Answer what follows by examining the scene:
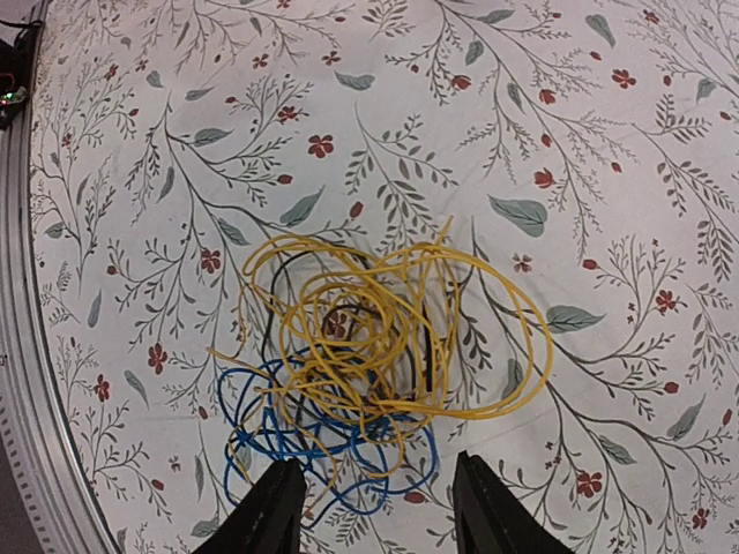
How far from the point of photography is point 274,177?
22.8cm

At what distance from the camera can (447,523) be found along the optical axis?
177mm

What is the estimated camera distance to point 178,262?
23.1 cm

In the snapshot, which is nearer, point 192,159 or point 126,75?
point 192,159

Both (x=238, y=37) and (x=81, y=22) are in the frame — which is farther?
(x=81, y=22)

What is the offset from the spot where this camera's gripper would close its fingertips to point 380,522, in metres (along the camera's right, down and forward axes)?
(0.004, 0.081, 0.090)

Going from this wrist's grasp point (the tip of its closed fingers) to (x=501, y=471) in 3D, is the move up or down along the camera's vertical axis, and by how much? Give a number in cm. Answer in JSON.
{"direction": "down", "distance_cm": 4.9}

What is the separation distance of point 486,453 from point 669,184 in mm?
185

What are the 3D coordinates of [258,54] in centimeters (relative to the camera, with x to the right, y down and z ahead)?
(-8.3, -16.0, 24.9)

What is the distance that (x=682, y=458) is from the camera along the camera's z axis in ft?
0.511

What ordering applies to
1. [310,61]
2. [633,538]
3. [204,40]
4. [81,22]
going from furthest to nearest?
1. [81,22]
2. [204,40]
3. [310,61]
4. [633,538]

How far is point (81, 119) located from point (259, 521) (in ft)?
1.270

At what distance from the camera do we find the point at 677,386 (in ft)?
0.539

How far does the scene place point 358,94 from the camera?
227 millimetres

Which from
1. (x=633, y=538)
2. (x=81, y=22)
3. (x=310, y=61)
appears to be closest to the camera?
(x=633, y=538)

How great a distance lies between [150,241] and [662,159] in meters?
0.332

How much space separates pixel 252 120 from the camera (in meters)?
0.238

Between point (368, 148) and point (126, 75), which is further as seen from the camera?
point (126, 75)

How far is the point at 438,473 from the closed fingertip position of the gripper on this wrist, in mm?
108

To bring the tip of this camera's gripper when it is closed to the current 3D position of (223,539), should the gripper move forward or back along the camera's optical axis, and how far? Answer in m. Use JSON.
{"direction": "back", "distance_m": 0.036}

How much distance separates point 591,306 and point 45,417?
0.407 metres

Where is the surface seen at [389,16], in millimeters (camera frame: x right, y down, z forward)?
(13, -179, 234)

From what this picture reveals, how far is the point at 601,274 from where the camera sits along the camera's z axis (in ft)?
0.602

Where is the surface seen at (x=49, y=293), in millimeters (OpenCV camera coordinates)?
(-272, 16, 256)

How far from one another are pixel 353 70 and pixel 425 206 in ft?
0.345

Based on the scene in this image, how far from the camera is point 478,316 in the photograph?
19.3 cm

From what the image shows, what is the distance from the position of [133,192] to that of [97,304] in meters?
0.087
